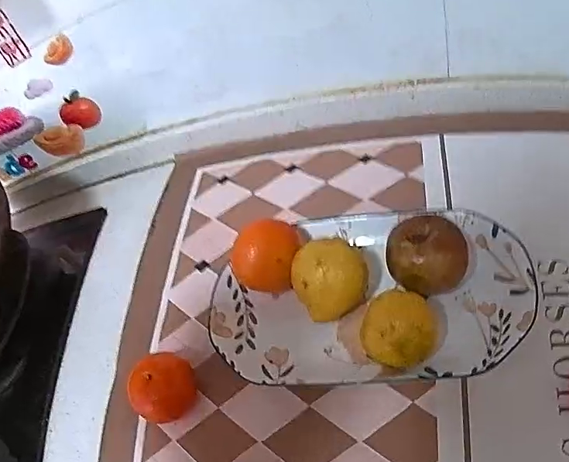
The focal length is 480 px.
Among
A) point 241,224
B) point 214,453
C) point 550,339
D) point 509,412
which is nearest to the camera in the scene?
point 509,412

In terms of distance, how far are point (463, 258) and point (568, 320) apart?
0.352ft

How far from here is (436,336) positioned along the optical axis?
32.6 centimetres

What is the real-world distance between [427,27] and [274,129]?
21.7 centimetres

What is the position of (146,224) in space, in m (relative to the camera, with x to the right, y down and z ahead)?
(-0.167, -0.014, 0.567)

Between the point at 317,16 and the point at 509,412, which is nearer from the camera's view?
the point at 509,412

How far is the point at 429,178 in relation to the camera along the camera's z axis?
0.474m

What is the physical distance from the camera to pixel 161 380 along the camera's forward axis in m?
0.375

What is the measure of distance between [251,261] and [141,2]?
0.308 m

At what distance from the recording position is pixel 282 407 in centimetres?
37.2

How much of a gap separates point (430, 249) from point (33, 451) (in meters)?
0.448

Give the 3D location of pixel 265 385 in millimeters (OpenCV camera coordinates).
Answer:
(-18, 129, 389)

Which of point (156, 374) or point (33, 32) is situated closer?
point (156, 374)

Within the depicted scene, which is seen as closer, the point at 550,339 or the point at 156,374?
the point at 550,339

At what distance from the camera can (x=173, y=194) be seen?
582 mm

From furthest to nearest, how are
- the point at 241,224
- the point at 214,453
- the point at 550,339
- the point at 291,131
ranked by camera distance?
the point at 291,131, the point at 241,224, the point at 214,453, the point at 550,339

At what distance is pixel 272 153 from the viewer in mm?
568

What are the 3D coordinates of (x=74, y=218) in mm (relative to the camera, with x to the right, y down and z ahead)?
(-296, -32, 632)

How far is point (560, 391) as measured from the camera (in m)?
0.306

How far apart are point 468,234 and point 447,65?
8.19 inches

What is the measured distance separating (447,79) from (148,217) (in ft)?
1.247

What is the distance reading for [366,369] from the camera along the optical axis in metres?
0.353

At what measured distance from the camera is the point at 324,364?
373 mm
